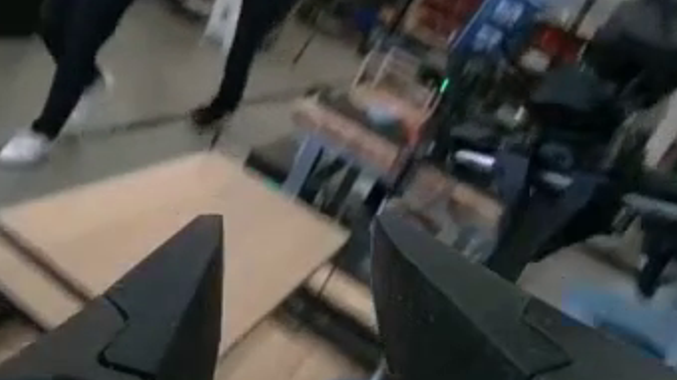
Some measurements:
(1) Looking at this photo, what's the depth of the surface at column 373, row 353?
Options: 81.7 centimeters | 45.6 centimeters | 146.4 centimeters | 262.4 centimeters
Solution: 81.7 centimeters
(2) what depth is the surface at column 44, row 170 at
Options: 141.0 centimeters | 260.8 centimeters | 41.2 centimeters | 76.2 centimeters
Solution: 260.8 centimeters
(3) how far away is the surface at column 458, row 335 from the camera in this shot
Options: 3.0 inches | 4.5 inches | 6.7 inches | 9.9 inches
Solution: 3.0 inches
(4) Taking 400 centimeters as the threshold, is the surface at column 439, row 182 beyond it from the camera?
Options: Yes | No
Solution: No
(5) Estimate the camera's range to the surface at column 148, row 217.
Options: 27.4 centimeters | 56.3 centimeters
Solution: 56.3 centimeters
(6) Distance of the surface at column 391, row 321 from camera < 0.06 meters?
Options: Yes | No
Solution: No
